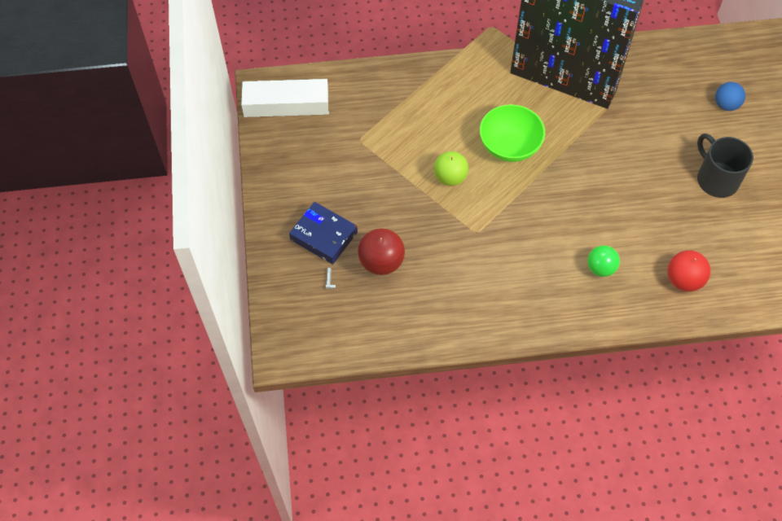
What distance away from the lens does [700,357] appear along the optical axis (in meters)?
2.795

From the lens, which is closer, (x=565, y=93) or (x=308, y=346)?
(x=308, y=346)

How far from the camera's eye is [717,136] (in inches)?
78.63

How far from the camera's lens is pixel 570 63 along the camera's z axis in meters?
1.967

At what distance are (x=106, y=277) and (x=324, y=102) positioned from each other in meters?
1.206

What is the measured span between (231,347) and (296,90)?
0.592 m

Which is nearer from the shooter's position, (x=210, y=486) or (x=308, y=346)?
(x=308, y=346)

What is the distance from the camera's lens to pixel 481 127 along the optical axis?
1.953 meters

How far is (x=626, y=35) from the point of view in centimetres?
183.9

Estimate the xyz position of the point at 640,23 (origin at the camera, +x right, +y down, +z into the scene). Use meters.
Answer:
(0.817, -0.777, 3.353)

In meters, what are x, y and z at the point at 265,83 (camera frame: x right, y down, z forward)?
(-0.247, -0.348, 2.010)

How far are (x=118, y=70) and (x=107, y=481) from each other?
1.060 m

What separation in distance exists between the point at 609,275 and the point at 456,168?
0.341 metres

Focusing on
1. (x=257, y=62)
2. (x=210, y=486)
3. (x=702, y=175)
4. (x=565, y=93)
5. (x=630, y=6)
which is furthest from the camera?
(x=257, y=62)

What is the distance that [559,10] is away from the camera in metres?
1.863

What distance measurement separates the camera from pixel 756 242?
1885 millimetres

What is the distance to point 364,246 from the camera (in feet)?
5.935
